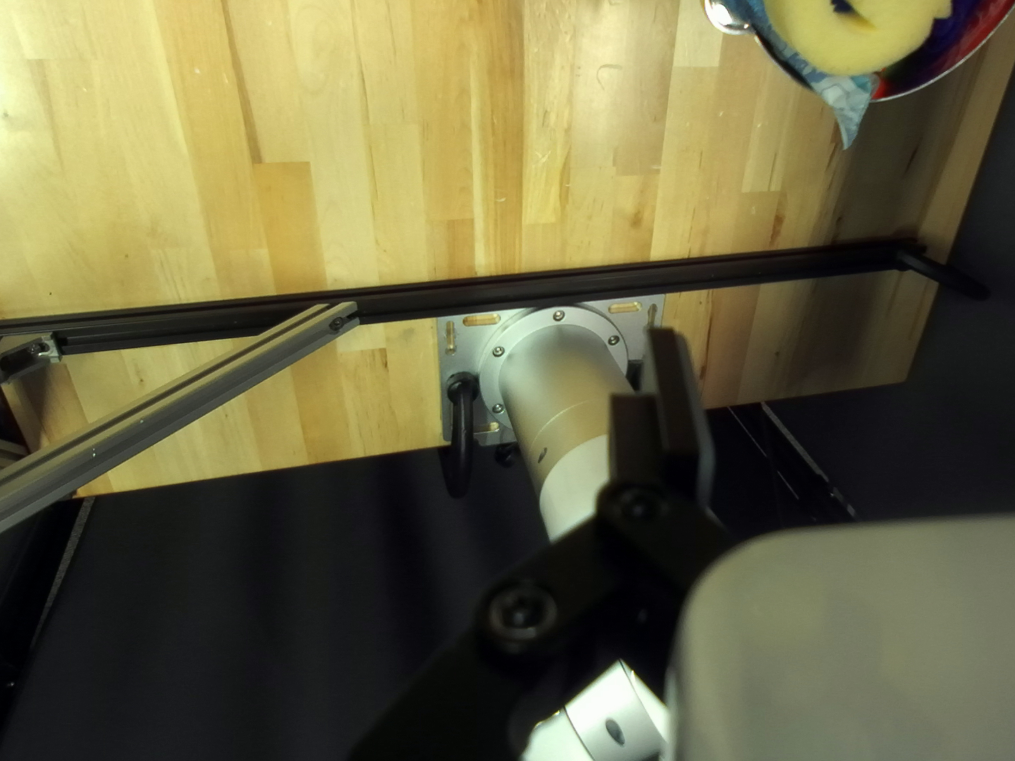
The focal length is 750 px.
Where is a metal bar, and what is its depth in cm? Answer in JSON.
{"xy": [125, 328], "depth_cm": 49.9}
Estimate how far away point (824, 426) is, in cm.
88.8
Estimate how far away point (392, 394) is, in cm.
60.0
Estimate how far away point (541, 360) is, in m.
0.53
